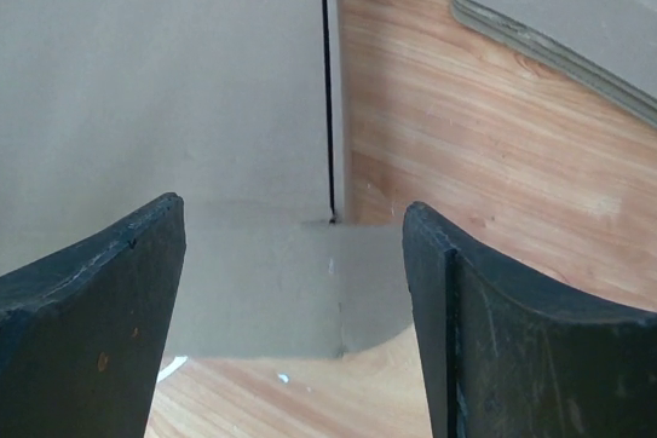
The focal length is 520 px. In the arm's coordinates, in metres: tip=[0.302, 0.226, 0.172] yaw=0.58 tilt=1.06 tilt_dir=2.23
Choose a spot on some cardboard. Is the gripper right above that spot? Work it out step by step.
Cardboard: pixel (113, 74)
Spot straight below the gripper: (330, 217)
Gap right in the picture ≈ -0.112 m
Gap up in the picture ≈ 0.075 m
Picture right, in the arm's axes = (cos(yaw), sin(yaw)) = (cos(0.58), sin(0.58)) = (0.836, 0.548)
Picture up, in the arm's axes = (-sin(yaw), cos(yaw)) = (-0.548, 0.836)
Move = gap right × picture right + gap up × picture up = -0.112 × (0.836, 0.548) + 0.075 × (-0.548, 0.836) = (-0.135, 0.001) m
Target = tip + move = (0.302, 0.226) + (-0.135, 0.001) = (0.167, 0.227) m
Length of the move = √((-0.135)² + 0.001²) = 0.135 m
Lined up (within 0.02 m)? 0.135 ≥ 0.02, so no
